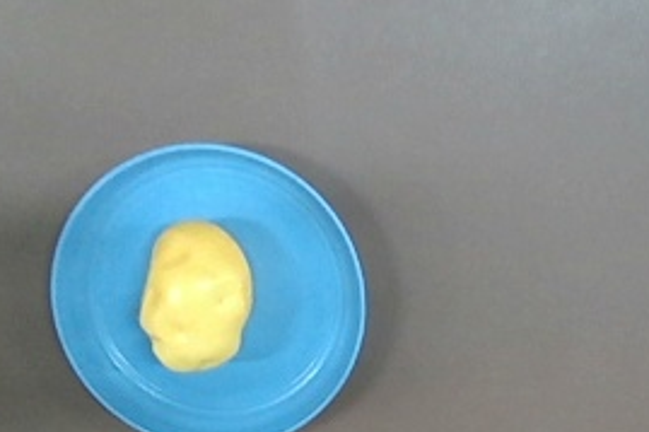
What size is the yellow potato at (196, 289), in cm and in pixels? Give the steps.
Real size ≈ 8.9 cm
Opposite edges: (196, 223), (196, 370)
Size in pixels = 370 - 223 = 147 px
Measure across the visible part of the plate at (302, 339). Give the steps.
Real size ≈ 20.2 cm
Opposite edges: (51, 298), (365, 298)
Size in pixels = 365 - 51 = 314 px
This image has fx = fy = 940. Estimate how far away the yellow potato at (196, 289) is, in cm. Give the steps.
Depth = focal length × real size / size in pixels = 940 × 8.9 / 147 = 56.9 cm
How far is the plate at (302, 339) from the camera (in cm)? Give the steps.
Depth = focal length × real size / size in pixels = 940 × 20.2 / 314 = 60.5 cm
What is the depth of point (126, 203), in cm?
58.8
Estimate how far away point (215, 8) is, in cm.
56.4
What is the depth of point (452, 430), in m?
0.638
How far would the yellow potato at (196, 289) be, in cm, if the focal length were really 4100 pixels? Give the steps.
Depth = focal length × real size / size in pixels = 4100 × 8.9 / 147 = 248.2 cm
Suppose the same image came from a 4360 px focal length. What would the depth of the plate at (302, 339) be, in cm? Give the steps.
Depth = focal length × real size / size in pixels = 4360 × 20.2 / 314 = 280.5 cm
